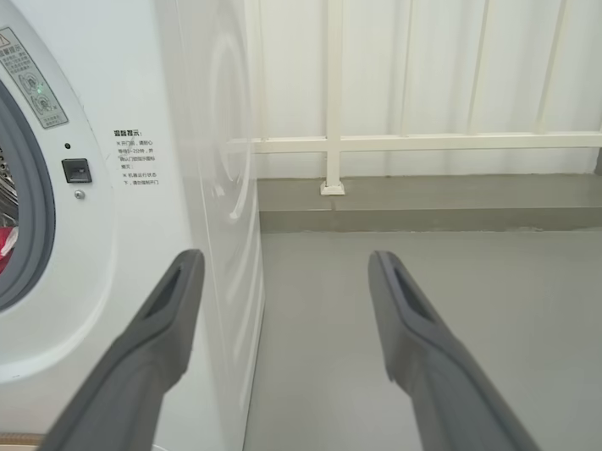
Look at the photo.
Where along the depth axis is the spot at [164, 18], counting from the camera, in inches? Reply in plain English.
It's 12.2 inches away.

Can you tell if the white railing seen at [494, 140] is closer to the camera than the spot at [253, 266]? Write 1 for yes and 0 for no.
0

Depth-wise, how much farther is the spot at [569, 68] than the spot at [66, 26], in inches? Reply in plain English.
40.6 inches.

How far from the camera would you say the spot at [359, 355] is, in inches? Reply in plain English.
That's 33.0 inches.

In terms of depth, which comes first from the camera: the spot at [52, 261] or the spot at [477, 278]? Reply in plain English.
The spot at [52, 261], by the look of it.

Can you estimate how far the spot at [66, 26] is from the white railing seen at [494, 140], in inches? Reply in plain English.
It's about 51.0 inches.

